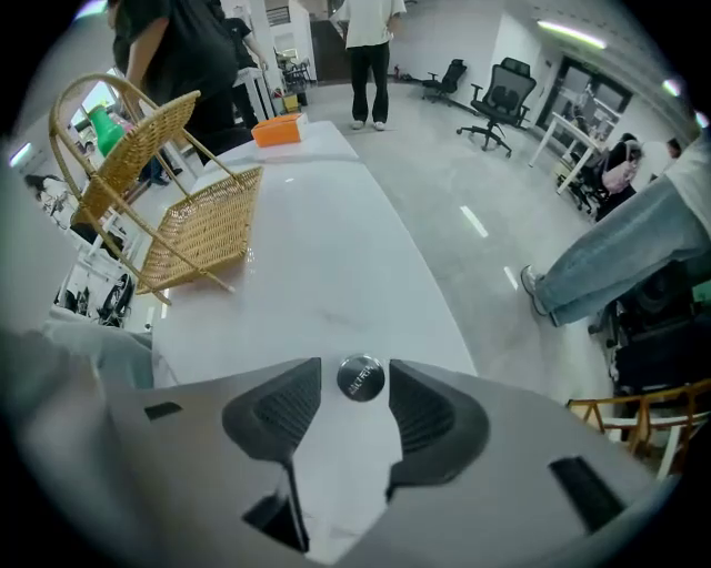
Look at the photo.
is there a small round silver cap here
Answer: yes
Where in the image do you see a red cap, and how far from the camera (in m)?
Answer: I can't tell, because I don't see any red cap.
